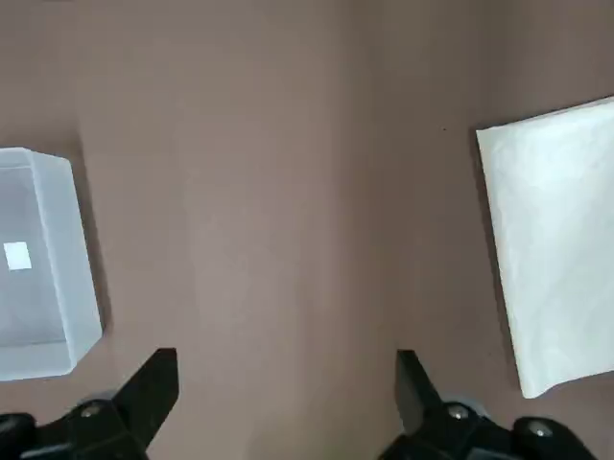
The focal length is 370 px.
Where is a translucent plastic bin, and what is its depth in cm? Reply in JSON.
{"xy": [50, 320], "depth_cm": 61.8}
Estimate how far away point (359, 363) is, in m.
0.649
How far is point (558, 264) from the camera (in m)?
0.626
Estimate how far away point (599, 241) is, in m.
0.623
